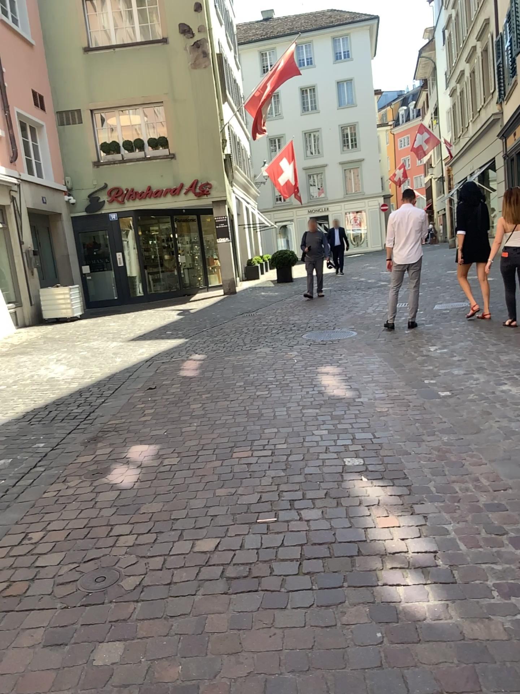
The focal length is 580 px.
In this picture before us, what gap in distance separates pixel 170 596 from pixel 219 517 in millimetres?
628

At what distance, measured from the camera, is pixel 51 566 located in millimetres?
2510

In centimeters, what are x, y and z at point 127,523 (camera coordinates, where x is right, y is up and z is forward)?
(-65, -87, 283)

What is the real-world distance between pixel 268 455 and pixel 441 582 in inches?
61.5

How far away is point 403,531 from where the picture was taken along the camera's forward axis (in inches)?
98.2

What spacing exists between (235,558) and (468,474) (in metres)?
1.38

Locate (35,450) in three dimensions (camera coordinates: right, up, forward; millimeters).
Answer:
(-1602, -745, 4117)

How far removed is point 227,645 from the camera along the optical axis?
1.88 m

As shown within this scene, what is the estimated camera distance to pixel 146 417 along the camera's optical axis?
182 inches

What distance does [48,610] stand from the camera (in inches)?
86.3

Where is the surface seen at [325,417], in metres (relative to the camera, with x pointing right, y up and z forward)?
(0.46, -0.52, 4.18)

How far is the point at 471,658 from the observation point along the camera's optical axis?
1728 millimetres

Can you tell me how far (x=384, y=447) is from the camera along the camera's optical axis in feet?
11.5

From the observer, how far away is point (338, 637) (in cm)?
187

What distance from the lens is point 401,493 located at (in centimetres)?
286

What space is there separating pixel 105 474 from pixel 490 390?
294 cm

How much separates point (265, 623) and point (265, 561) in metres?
0.39
